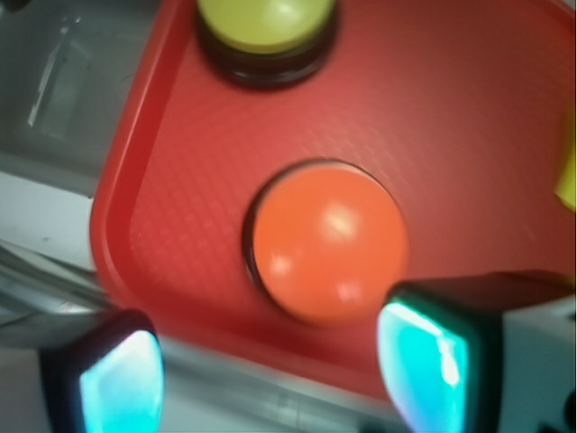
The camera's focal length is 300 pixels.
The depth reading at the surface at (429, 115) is 170 millimetres.
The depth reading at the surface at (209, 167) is 169 millimetres.
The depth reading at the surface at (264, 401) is 153 millimetres.
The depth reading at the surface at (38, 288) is 170 millimetres.
